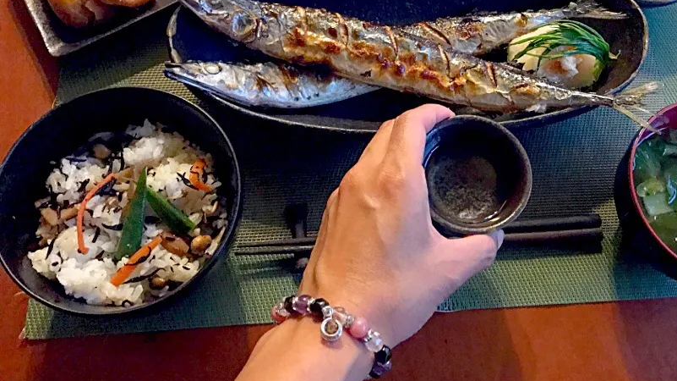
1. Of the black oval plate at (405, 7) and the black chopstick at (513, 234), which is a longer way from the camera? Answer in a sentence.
Of the black oval plate at (405, 7) and the black chopstick at (513, 234), the one with the larger depth is the black oval plate.
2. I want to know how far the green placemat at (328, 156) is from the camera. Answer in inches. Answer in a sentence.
The green placemat at (328, 156) has a depth from the camera of 16.7 inches.
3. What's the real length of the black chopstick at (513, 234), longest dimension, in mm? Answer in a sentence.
Lengthwise, the black chopstick at (513, 234) comes in at around 209 millimeters.
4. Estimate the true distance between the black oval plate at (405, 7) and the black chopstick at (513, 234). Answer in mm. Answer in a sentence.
The straight-line distance between the black oval plate at (405, 7) and the black chopstick at (513, 234) is 164 millimeters.
